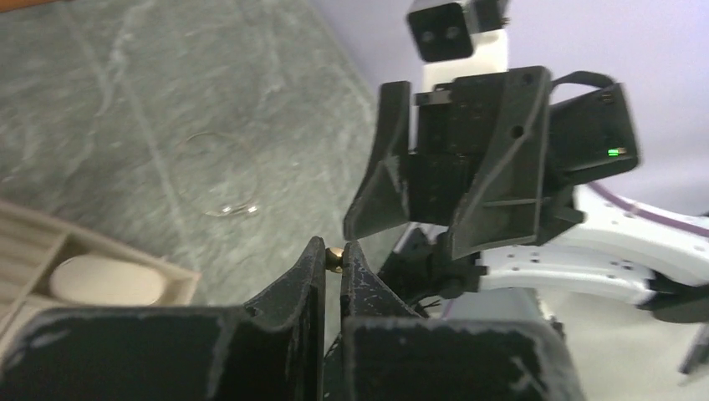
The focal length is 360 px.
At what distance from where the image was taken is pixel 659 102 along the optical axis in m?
0.527

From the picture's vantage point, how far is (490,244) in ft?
0.625

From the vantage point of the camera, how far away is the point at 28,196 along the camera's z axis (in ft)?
1.046

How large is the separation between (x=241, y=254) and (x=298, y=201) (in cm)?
11.5

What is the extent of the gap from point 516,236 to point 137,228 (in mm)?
355

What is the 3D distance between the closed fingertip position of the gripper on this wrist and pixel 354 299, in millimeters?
66

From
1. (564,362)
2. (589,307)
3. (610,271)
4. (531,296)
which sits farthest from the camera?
(589,307)

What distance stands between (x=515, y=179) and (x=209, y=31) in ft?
1.549

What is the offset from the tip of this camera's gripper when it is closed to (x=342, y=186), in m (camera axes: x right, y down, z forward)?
(-0.012, -0.043, 0.428)

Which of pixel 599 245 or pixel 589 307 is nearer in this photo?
pixel 599 245

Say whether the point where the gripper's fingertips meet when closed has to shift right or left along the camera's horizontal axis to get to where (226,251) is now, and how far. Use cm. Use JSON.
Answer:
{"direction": "left", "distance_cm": 14.3}

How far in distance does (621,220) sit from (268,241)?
0.388 m

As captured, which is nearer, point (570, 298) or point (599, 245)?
point (599, 245)

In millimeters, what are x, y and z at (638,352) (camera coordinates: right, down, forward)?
(759, 401, 951)

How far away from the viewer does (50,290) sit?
25.6 cm

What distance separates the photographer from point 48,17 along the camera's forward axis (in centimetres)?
37.3

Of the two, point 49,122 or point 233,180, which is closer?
point 49,122

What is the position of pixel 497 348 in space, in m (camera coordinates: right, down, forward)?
(0.013, 0.013, 0.032)

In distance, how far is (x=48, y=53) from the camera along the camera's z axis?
14.30 inches

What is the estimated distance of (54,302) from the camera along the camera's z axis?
0.818 feet

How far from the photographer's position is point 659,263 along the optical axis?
0.370 m

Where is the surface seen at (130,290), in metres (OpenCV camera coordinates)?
(-0.172, 0.068, 0.276)

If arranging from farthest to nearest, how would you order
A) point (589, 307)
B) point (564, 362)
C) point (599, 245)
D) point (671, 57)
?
point (589, 307) → point (671, 57) → point (599, 245) → point (564, 362)

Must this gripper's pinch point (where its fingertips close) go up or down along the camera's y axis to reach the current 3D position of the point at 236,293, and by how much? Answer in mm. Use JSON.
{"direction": "down", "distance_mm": 87}

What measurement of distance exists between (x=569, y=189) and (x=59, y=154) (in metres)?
0.478

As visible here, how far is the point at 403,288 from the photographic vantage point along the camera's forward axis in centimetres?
57.0

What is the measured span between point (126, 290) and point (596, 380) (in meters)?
1.253
